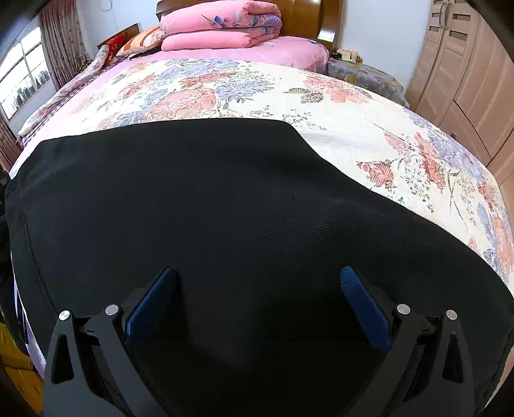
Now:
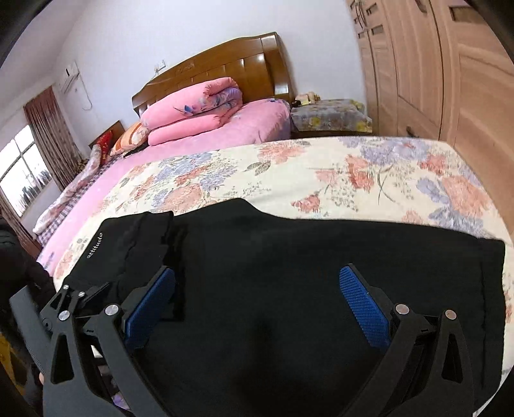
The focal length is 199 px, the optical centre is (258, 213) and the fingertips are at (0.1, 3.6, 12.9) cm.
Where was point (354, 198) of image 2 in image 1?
[428, 192]
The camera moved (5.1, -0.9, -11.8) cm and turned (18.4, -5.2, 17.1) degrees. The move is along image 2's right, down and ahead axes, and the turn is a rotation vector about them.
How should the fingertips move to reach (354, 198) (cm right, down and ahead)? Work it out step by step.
In image 1: (428, 192)
Lens distortion: too large to triangulate
Depth by eye ≈ 26.3 cm
Right of the camera ≈ 13.9 cm
Down from the camera ≈ -2.2 cm
Offset = (right, down, depth) - fingertips = (13.9, -2.2, 26.3) - (0.1, 3.6, 12.9) = (13.8, -5.8, 13.4) cm
Would closing now pinch that exact spot? no
